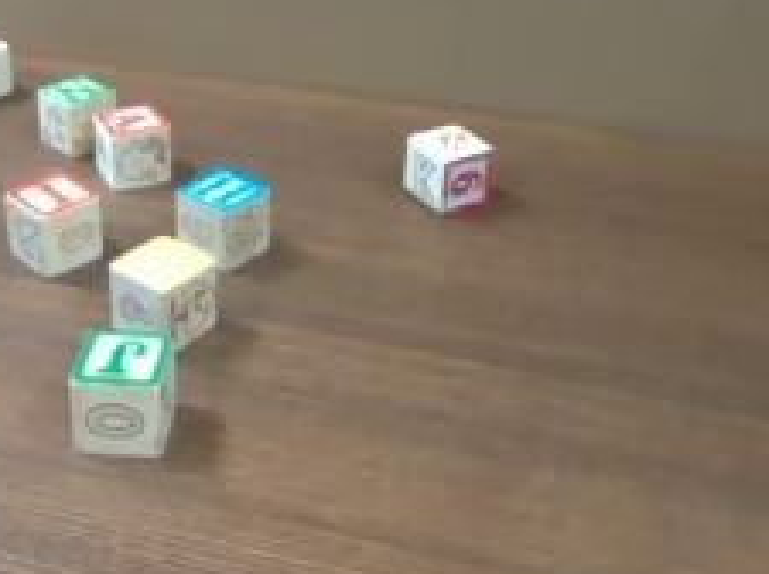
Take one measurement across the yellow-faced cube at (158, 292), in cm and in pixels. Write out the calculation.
Actual span ≈ 3.8 cm
Endpoints: (111, 292), (213, 292)
Apparent span = 213 - 111 = 102 px
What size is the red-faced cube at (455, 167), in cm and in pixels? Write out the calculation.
Actual span ≈ 4.4 cm
Endpoints: (404, 180), (494, 158)
Apparent span = √((494 - 404)² + (180 - 158)²) = 93 px
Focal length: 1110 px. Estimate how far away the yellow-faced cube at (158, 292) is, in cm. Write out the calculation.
Depth = focal length · actual span / apparent span = 1110 · 3.8 / 102 = 41.4 cm
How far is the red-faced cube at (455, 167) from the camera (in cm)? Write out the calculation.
Depth = focal length · actual span / apparent span = 1110 · 4.4 / 93 = 52.5 cm
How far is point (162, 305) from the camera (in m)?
0.406
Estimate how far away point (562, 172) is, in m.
0.565
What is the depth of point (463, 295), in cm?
46.2
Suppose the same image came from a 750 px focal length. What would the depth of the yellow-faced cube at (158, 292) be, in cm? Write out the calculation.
Depth = focal length · actual span / apparent span = 750 · 3.8 / 102 = 27.9 cm
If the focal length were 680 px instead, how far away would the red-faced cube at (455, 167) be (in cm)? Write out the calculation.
Depth = focal length · actual span / apparent span = 680 · 4.4 / 93 = 32.2 cm
